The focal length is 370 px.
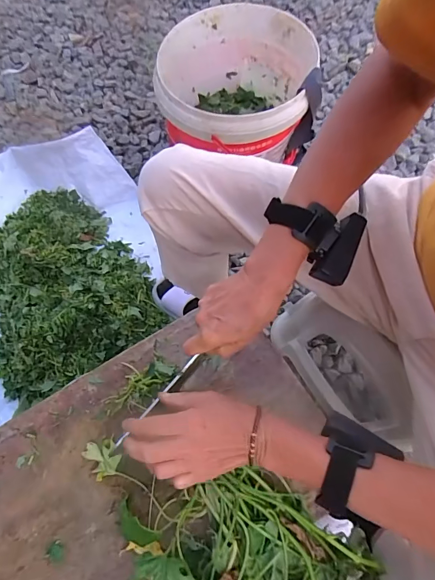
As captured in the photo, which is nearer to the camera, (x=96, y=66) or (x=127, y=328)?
(x=127, y=328)

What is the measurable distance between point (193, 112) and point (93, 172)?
344mm

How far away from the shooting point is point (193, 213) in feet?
1.611

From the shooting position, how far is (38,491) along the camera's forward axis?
437 millimetres

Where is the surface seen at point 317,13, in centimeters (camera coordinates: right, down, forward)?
(31.2, -92.1, 134.1)

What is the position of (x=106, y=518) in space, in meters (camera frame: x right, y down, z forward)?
(-0.142, 0.286, 0.433)

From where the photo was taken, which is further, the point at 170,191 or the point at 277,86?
the point at 277,86

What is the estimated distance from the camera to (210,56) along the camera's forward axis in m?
0.902

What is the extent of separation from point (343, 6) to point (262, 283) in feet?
4.624

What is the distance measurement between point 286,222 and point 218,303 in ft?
0.337

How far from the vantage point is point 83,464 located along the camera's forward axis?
0.451 m

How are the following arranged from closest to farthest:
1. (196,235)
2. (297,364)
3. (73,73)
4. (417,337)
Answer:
(417,337), (196,235), (297,364), (73,73)

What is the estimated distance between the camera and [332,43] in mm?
1275

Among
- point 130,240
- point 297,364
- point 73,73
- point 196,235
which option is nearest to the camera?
point 196,235

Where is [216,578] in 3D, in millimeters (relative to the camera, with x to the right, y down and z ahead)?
(-6, 313, 395)

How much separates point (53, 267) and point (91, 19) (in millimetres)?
1061

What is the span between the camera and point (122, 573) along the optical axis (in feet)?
1.367

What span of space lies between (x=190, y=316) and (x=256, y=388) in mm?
133

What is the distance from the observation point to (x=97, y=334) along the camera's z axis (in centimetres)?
76.3

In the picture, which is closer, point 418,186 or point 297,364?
point 418,186

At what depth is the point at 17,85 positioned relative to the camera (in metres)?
1.125

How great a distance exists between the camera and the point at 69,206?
908mm

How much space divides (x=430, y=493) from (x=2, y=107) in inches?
54.20
